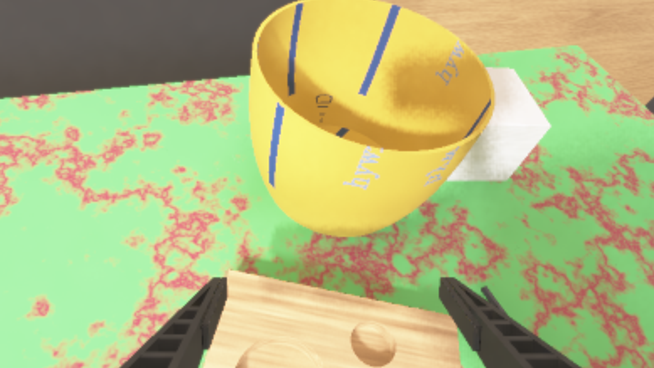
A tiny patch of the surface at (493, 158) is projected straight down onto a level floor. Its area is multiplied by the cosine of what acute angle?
90°
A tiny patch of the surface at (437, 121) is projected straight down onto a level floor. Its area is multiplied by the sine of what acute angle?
8°
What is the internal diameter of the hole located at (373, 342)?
0.7 inches
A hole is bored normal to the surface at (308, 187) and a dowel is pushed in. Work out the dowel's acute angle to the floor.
6°
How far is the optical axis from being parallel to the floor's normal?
40°
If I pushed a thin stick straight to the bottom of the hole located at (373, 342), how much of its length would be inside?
0.3 inches
